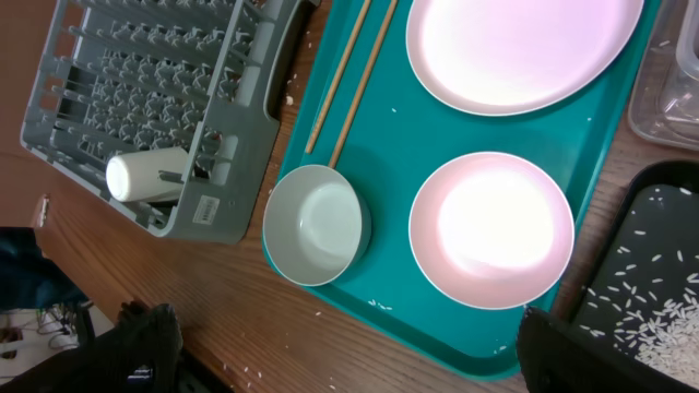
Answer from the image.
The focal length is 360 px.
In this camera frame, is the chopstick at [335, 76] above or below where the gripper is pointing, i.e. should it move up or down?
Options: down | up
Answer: up
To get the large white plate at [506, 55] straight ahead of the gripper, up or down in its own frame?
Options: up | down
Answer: up
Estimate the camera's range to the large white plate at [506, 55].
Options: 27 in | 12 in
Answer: 12 in
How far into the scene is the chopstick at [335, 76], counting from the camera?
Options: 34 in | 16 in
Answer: 16 in
